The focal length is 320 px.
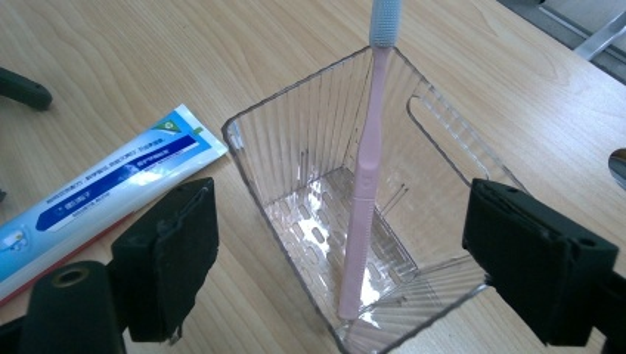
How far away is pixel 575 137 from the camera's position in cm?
27.8

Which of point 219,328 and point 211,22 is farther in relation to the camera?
point 211,22

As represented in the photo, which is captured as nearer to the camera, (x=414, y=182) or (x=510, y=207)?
(x=510, y=207)

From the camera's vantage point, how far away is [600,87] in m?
0.30

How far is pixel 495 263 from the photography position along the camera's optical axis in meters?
0.08

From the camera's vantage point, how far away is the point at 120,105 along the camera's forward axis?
0.27 m

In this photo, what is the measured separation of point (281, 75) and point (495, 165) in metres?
0.21

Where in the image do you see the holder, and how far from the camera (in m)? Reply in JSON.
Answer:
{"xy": [296, 148], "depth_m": 0.191}

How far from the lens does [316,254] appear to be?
224mm

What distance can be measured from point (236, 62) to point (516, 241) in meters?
0.28

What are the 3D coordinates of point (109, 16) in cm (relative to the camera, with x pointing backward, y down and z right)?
(-31.2, -15.7, -19.8)

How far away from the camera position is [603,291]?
0.06 meters

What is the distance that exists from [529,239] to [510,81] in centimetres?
28.9

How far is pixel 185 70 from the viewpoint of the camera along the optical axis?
0.29 meters

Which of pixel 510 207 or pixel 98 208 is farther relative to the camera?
pixel 98 208

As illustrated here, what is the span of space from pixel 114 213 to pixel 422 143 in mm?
196

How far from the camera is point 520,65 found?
0.31 m

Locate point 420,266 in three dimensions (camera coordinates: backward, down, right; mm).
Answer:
(-221, 62, 74)
